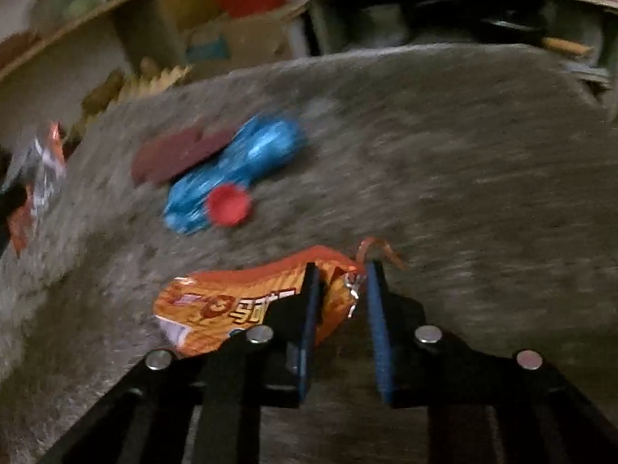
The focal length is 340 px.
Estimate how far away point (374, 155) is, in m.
0.263
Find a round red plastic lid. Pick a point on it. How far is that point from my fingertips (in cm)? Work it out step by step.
Where the fingertips would meet: at (345, 276), depth ≈ 12.9 cm
Round red plastic lid: at (227, 203), depth ≈ 23.1 cm
Forward = object depth - fingertip depth = 23.1 - 12.9 = 10.2 cm
Right of the fingertips ≈ -8.4 cm
Down from the fingertips ≈ -2.3 cm
Total distance = √(forward² + right² + down²) = √(10.2² + (-8.4)² + (-2.3)²) = 13.4 cm
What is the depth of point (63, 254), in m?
0.247
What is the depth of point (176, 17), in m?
0.744
